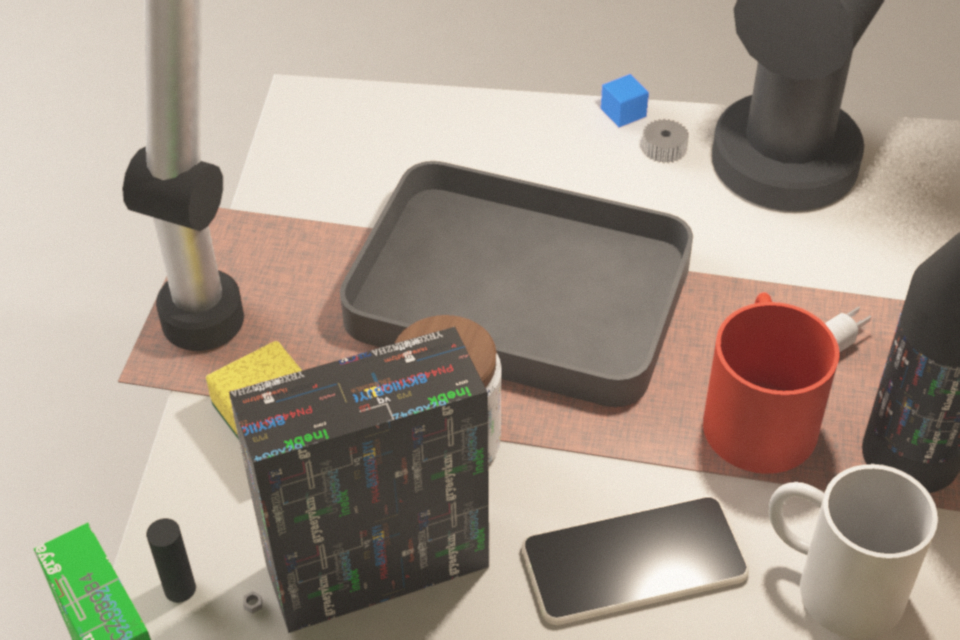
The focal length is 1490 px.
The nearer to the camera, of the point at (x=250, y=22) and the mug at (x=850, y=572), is the mug at (x=850, y=572).
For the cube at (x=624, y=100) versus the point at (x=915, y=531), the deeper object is the cube at (x=624, y=100).
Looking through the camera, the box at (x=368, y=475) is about 96 cm away.
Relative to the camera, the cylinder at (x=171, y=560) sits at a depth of 104 cm.
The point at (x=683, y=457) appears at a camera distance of 116 cm.
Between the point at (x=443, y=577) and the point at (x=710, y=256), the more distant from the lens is the point at (x=710, y=256).
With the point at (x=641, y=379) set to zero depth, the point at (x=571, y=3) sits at 166 cm.
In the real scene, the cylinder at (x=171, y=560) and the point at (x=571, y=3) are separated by 199 cm, point to point.
